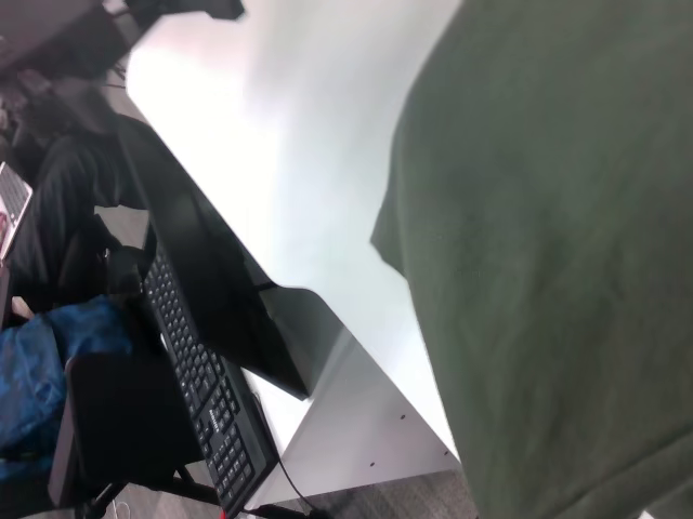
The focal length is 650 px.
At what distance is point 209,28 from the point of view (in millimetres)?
601

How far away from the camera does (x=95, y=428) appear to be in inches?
42.88

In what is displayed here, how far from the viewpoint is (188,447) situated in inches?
46.39

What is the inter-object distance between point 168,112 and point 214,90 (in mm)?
92

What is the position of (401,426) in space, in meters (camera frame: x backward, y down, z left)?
(-0.928, 0.233, -0.067)

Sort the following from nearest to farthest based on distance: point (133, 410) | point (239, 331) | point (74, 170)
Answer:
point (239, 331)
point (133, 410)
point (74, 170)

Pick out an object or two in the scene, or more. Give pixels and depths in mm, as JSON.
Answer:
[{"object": "dark monitor", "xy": [218, 293], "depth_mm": 727}, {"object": "keyboard", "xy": [207, 401], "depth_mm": 916}, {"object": "seated person", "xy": [54, 184], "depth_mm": 1576}]

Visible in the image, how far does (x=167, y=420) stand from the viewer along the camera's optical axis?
1.152 metres

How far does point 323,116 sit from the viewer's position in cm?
45.7

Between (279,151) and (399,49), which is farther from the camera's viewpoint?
(279,151)

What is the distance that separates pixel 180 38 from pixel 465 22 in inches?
15.32

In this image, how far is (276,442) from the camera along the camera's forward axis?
2.689 ft

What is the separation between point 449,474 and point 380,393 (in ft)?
2.063

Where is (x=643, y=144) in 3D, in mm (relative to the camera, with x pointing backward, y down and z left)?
(-264, -47, -116)

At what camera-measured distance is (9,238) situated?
1625 mm

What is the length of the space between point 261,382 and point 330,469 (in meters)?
0.168

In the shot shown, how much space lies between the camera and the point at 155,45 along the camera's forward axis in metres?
0.689

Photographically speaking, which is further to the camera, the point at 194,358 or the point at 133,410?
the point at 133,410
